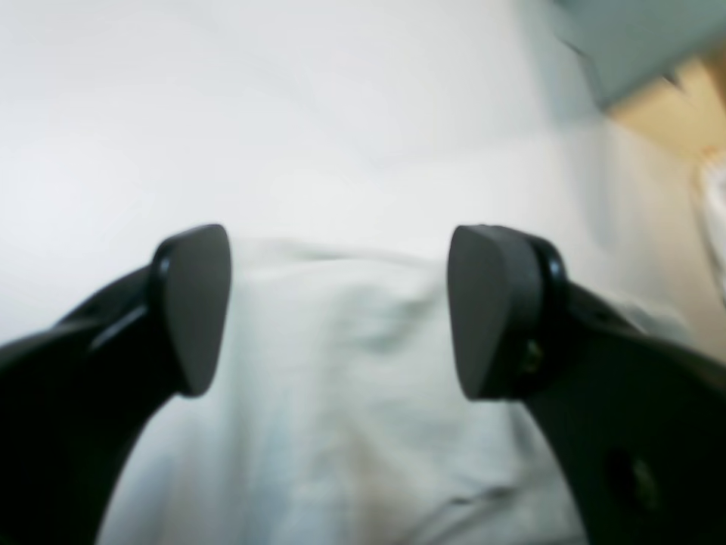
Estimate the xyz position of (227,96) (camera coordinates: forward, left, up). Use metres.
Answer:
(0.238, 0.080, 0.103)

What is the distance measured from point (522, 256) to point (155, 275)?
0.068m

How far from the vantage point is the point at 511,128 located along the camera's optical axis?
0.412 metres

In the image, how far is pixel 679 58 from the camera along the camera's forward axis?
496 mm

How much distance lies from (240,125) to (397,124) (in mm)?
129

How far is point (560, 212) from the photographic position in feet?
1.375

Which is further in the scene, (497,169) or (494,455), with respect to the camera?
(497,169)

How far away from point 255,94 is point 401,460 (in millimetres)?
232

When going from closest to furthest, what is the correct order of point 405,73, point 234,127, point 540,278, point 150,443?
point 540,278 < point 150,443 < point 234,127 < point 405,73

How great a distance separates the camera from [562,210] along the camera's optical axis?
42.2 cm

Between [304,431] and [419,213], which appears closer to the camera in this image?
[304,431]

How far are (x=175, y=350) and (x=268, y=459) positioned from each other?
0.133 meters

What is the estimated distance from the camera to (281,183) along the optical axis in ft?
0.796

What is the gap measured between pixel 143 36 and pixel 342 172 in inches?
5.29

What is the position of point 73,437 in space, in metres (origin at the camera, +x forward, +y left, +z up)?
(0.062, 0.045, -0.026)

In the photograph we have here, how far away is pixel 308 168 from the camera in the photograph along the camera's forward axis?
25.7 centimetres

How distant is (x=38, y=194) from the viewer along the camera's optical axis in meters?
0.168

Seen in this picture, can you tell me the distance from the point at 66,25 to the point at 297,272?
0.557 ft

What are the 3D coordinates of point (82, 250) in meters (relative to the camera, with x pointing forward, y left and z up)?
(0.172, 0.121, 0.010)

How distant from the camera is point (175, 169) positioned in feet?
0.678

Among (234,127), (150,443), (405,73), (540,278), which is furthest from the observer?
(405,73)

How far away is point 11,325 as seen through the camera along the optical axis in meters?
0.150

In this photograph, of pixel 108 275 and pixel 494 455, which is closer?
pixel 108 275
